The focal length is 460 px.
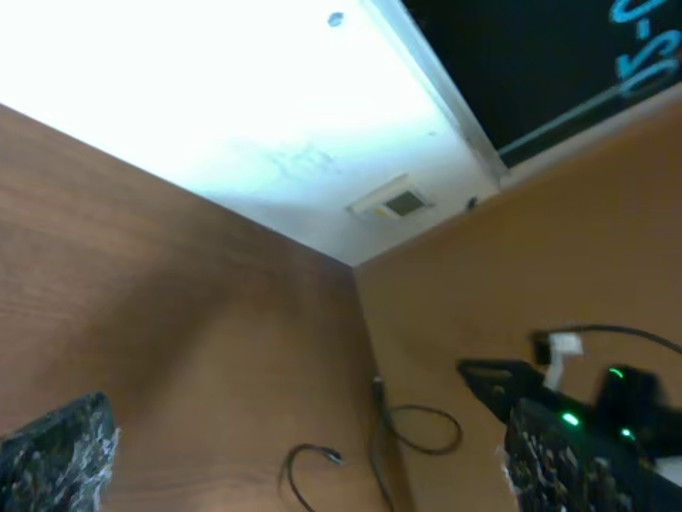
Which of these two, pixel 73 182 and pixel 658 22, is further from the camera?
pixel 658 22

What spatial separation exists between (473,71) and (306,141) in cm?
28.4

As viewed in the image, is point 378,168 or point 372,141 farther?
point 378,168

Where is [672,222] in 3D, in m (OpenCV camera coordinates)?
(0.560, -0.057, 0.801)

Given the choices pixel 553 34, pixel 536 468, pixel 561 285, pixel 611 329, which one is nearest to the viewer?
pixel 536 468

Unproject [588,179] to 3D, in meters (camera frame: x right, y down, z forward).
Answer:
(0.468, -0.144, 0.892)

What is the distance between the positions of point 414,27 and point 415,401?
2.253 feet

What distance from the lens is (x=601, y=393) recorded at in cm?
57.6

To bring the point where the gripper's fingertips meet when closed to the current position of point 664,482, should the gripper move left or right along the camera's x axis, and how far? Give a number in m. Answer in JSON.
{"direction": "right", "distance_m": 0.050}

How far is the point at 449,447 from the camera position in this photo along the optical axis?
2.903 feet

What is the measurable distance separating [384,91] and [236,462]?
1.687ft

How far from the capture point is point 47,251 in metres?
0.464

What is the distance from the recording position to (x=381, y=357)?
101.0cm

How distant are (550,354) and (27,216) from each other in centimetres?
62.1

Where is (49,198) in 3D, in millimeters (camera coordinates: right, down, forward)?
(-323, -64, 492)

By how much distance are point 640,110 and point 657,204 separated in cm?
19.0

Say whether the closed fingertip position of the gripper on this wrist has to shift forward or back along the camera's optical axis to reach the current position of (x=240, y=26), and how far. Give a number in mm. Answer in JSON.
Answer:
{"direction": "forward", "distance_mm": 391}

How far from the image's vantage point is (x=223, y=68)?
0.527 metres

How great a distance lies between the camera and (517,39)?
680mm

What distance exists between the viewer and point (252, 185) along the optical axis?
0.733m

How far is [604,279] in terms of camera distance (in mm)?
829

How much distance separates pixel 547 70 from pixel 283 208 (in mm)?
487

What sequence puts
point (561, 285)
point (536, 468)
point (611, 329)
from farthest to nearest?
point (561, 285) → point (611, 329) → point (536, 468)

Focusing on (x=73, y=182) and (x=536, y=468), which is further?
(x=73, y=182)

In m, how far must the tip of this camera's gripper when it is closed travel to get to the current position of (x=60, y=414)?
0.047

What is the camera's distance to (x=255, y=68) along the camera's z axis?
1.765 feet

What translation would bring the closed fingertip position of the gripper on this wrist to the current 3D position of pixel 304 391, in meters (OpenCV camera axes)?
(-0.054, 0.184, 0.644)
